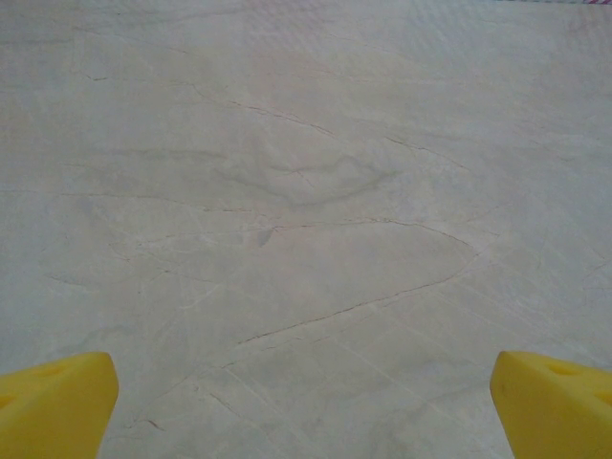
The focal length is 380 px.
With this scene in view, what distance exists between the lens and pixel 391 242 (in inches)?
7.11

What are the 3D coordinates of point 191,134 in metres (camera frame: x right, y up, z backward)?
(-0.065, 0.058, -0.224)

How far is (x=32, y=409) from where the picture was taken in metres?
0.066

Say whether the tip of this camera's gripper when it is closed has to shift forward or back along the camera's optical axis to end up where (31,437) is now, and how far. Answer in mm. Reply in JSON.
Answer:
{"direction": "back", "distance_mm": 27}

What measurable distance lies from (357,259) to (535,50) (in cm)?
25.8

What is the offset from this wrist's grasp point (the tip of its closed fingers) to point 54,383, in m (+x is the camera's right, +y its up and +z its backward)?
(-0.049, 0.005, 0.019)

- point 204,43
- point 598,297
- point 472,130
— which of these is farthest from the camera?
point 204,43

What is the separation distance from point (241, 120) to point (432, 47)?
0.173 metres

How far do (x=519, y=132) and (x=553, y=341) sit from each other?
0.457 feet

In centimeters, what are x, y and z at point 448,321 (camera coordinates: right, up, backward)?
(6.2, -3.8, -15.7)

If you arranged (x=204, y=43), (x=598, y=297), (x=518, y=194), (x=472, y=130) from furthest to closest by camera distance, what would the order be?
(x=204, y=43) → (x=472, y=130) → (x=518, y=194) → (x=598, y=297)

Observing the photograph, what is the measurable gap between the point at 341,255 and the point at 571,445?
0.376 ft

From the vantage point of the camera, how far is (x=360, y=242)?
180 mm

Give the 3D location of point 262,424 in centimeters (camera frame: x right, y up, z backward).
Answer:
(-1.3, -6.8, -13.2)

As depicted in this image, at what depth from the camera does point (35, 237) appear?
0.176 metres

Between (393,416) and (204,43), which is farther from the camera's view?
(204,43)

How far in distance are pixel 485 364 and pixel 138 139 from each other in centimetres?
21.2

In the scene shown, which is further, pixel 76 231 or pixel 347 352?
pixel 76 231

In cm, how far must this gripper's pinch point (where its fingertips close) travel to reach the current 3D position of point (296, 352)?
5.6

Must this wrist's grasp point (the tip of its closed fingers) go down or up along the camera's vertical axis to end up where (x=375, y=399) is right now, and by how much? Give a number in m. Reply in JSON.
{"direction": "down", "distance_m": 0.027}

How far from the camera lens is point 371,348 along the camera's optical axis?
5.88 inches

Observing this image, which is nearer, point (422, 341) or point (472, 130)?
point (422, 341)

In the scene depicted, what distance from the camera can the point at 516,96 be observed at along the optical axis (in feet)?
0.849

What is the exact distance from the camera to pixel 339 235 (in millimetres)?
182

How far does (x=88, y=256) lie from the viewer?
17.0cm

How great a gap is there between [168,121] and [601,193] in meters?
0.253

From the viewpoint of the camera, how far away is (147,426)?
0.427ft
